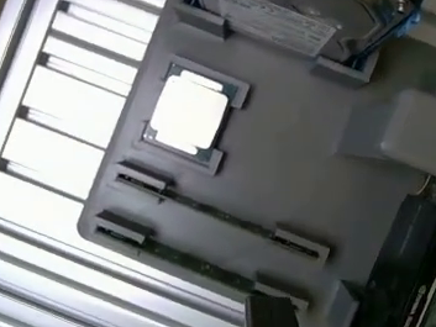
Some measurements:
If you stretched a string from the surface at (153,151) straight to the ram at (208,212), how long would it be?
54 millimetres.
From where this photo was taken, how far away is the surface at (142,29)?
334 millimetres.
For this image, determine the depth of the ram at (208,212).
317 millimetres.
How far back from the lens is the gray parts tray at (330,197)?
325 millimetres.
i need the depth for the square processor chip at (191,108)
314 millimetres.
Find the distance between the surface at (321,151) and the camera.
324 millimetres.
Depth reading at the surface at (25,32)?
345 millimetres.
